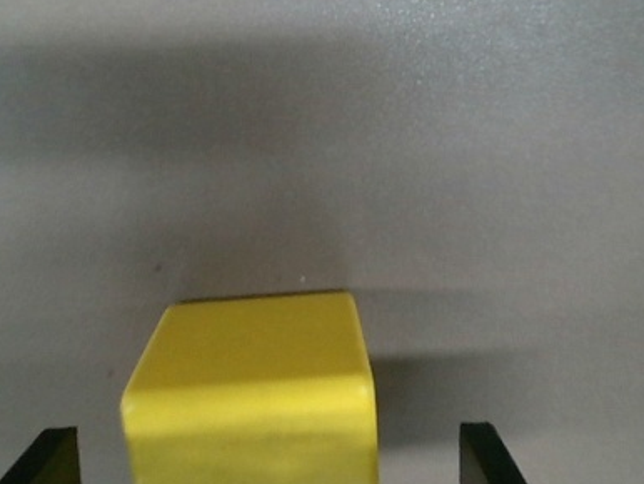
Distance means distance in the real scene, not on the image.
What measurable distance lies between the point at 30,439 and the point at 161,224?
0.074m

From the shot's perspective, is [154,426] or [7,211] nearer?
[154,426]

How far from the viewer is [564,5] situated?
15.3 centimetres

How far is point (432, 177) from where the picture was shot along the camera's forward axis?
164 millimetres

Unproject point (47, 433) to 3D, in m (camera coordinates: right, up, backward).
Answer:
(-0.061, -0.042, -0.145)

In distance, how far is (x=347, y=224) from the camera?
16.7 cm

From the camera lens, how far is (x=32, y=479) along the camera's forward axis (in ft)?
0.420

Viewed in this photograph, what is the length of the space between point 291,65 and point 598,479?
0.477 feet

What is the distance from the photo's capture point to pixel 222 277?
171mm

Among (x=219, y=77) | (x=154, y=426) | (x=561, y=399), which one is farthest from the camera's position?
(x=561, y=399)

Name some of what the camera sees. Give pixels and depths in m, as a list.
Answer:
- yellow block (256,461): 0.131 m

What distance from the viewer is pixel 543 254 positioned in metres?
0.171

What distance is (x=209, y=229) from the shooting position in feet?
0.548

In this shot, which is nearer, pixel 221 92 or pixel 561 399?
pixel 221 92

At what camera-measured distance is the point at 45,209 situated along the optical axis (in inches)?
6.46

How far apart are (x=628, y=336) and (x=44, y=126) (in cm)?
16.3

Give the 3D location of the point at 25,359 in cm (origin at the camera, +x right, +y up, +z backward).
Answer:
(-8.0, -3.2, -17.6)

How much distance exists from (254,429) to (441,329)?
0.067 meters
